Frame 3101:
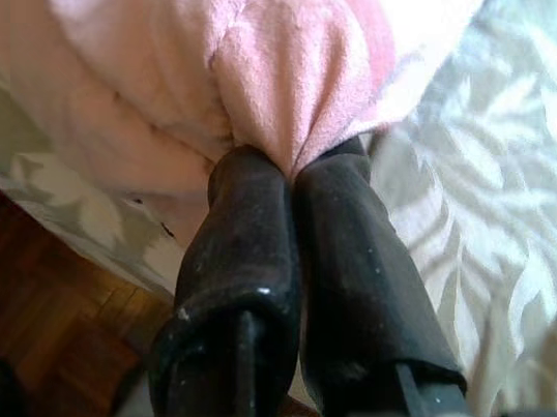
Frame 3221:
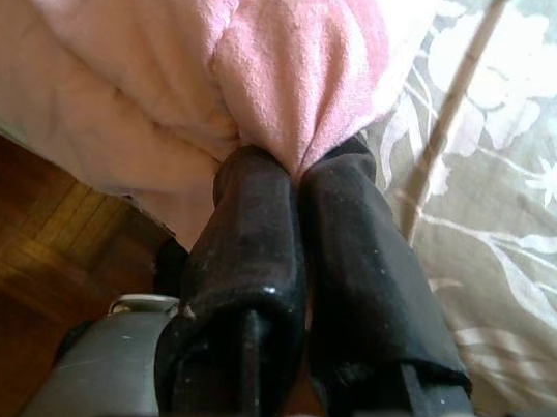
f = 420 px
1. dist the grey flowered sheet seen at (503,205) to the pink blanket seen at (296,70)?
They're about 25.5 centimetres apart.
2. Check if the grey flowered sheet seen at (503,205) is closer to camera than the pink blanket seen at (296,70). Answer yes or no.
No.
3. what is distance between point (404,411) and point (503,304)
Somewhere around 25.8 centimetres.
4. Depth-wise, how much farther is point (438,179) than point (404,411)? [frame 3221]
About 20.0 centimetres.
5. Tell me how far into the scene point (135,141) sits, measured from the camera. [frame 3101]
The camera is 11.4 centimetres from point (135,141).
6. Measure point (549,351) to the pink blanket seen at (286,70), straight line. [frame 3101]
They're about 23.1 centimetres apart.
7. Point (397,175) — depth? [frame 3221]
It's roughly 26.1 centimetres from the lens.
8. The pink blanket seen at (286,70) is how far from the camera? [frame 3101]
Estimated at 7.4 centimetres.
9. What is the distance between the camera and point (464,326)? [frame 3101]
22.2 centimetres, roughly.
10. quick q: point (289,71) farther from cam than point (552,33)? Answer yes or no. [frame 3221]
No.
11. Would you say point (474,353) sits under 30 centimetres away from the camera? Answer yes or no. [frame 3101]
Yes.
